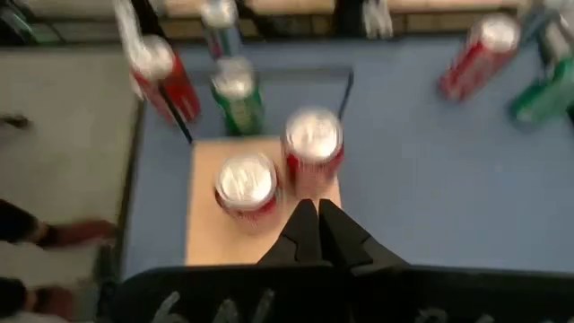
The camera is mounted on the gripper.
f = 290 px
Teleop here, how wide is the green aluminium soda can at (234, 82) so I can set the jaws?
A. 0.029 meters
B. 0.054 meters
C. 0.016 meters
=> B.
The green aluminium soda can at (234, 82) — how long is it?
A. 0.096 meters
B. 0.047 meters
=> A.
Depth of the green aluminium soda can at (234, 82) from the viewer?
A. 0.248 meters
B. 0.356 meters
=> B.
